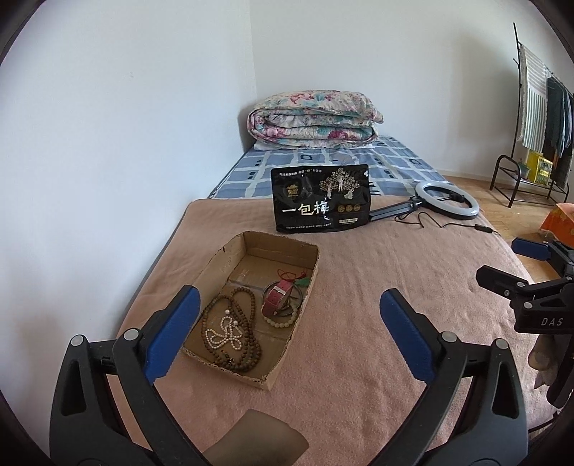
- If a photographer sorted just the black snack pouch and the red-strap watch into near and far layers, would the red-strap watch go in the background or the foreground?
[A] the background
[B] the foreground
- B
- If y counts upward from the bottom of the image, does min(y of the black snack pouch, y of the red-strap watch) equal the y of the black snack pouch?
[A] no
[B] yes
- A
